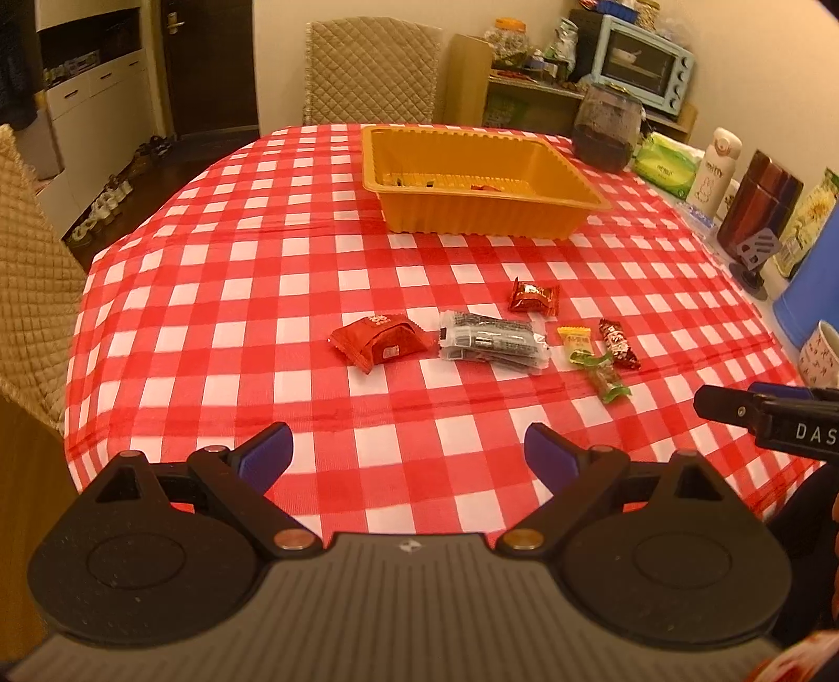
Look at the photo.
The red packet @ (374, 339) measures 35 millimetres across.
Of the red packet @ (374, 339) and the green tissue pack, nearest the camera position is the red packet.
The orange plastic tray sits 367 millimetres from the camera.
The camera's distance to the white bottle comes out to 497 millimetres.
